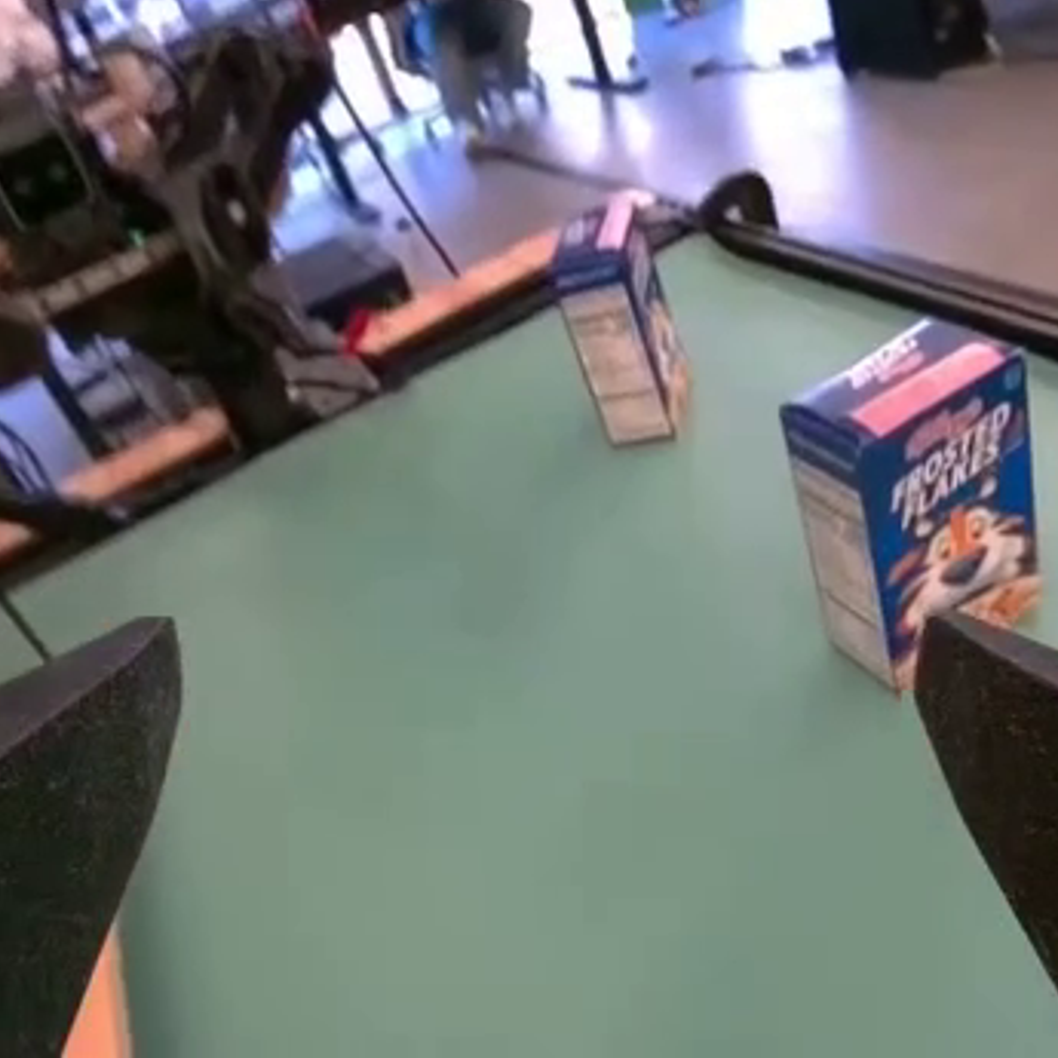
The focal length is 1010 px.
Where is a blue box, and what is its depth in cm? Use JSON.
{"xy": [909, 427], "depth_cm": 32.3}
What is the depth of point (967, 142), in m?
2.638
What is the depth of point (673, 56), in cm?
362.7
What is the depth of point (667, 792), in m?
0.383
